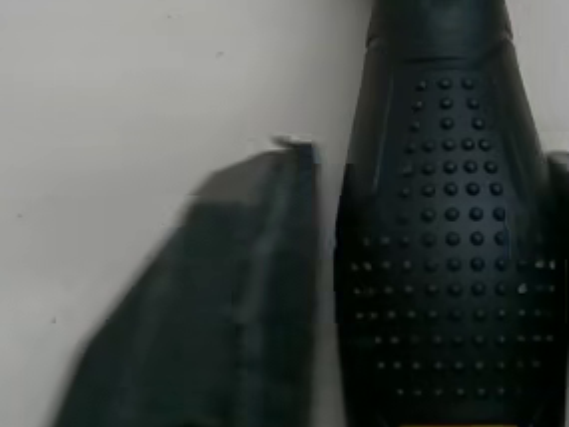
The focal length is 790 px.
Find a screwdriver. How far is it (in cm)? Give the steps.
Location: (448, 268)
Edge pixels: (352, 140), (536, 136)
Apparent size = sqrt((536 - 352)^2 + (140 - 136)^2) = 184 px
Real size: about 2.0 cm
Depth = focal length * real size / apparent size = 790 * 2.0 / 184 = 8.6 cm
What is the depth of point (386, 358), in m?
0.078
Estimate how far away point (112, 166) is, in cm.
10.7
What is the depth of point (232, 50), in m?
0.110
